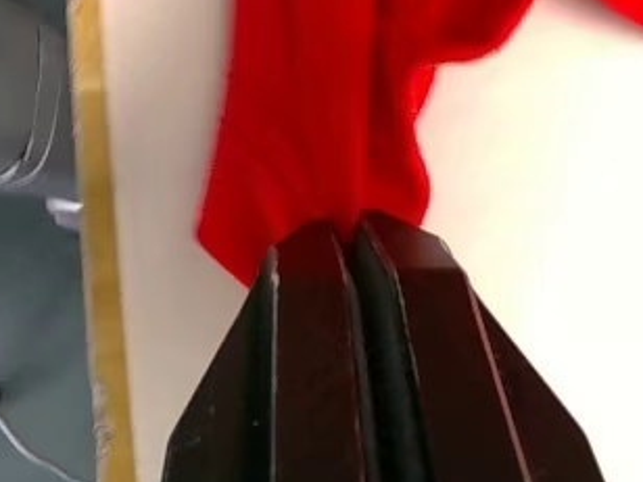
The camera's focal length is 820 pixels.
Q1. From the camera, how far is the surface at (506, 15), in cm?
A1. I'd estimate 11.6 cm.

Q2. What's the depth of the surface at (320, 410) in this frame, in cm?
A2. 6.4 cm or so.

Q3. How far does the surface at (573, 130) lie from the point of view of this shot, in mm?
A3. About 124 mm.

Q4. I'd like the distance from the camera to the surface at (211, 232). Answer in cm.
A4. The camera is 11.7 cm from the surface at (211, 232).

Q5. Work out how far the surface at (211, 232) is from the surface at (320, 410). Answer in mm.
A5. 57 mm or so.

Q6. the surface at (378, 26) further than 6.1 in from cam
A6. nope

